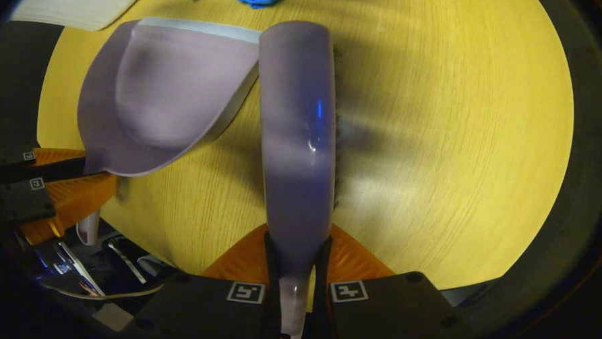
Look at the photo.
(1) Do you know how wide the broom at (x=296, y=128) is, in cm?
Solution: About 3.5 cm.
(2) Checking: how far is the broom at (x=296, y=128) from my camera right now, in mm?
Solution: 97 mm or so.
